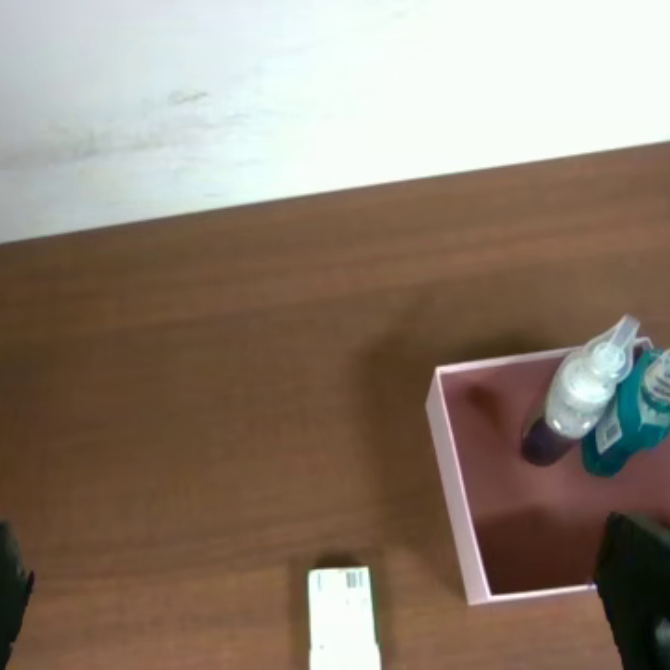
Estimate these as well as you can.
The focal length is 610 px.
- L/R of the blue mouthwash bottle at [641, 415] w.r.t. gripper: Right.
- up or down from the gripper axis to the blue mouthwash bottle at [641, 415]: Down.
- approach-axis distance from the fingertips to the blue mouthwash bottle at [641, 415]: 12.4 in.
